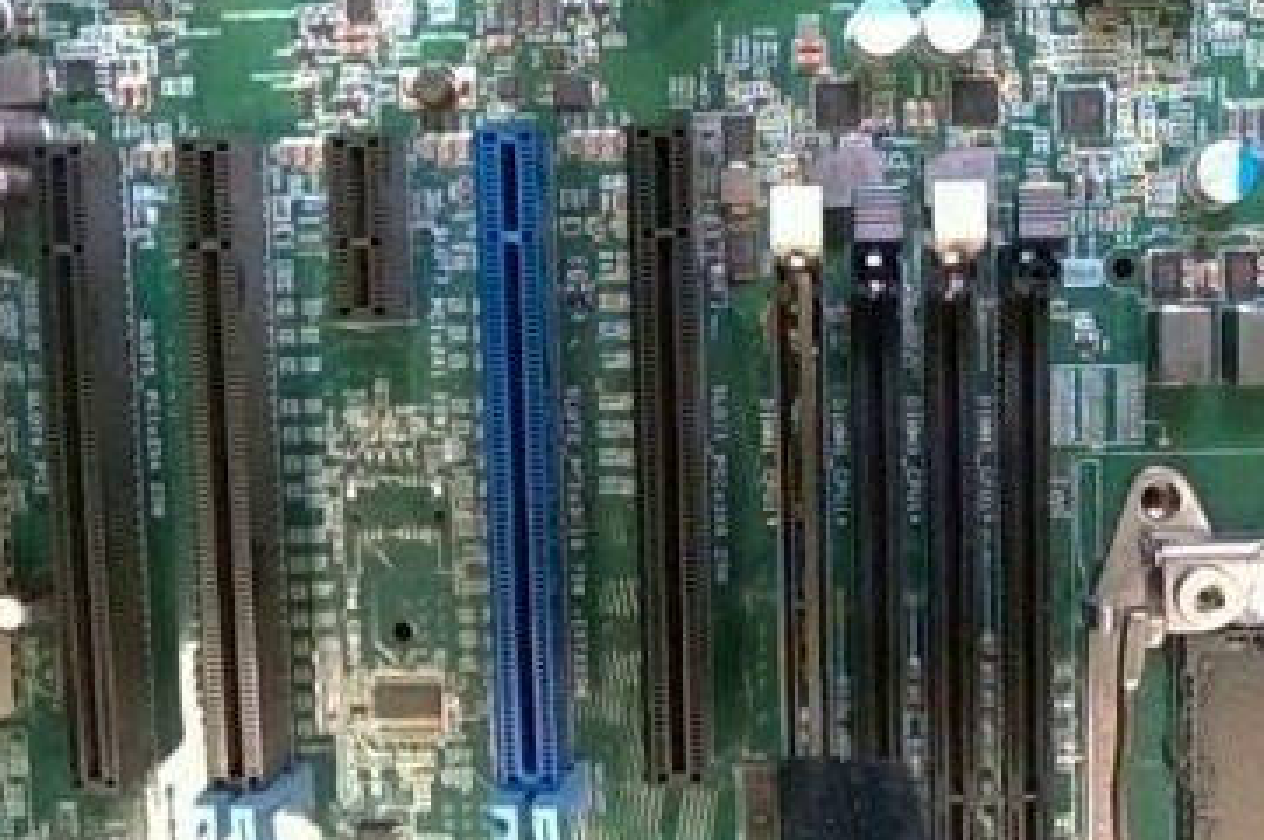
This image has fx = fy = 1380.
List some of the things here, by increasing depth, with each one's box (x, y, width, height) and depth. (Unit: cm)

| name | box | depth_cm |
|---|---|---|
| white plastic connector | [928, 178, 63, 81] | 17.5 |
| white plastic connector | [767, 186, 59, 73] | 17.6 |

